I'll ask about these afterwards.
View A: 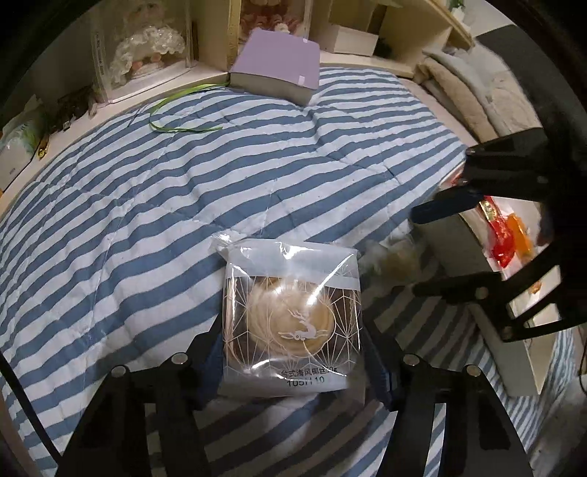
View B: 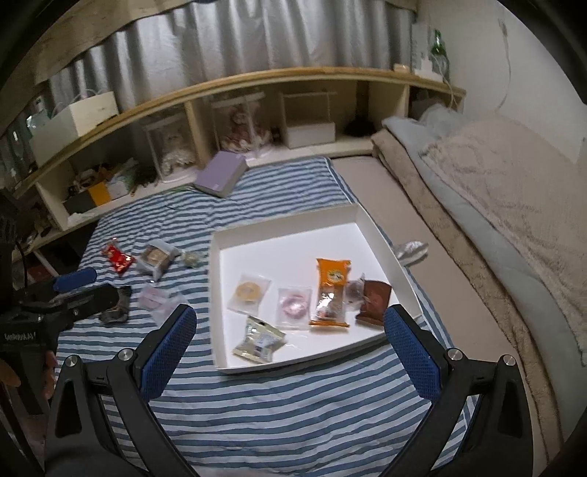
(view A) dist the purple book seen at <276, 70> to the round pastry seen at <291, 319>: 25.2 centimeters.
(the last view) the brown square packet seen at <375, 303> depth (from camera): 33.8 centimeters.
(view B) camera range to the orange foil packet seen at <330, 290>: 35.1 centimeters.
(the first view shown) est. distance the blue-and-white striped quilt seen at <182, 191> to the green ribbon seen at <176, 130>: 7.5 centimeters.
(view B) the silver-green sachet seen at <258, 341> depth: 30.2 centimeters.
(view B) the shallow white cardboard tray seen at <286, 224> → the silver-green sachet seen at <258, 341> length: 24.0 centimeters.
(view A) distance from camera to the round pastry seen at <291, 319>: 10.5 centimeters.
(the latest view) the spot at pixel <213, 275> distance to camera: 38.2 centimeters.
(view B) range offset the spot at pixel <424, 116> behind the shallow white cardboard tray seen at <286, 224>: 13.8 centimeters.
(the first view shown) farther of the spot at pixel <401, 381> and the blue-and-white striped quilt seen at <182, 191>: The blue-and-white striped quilt seen at <182, 191>.
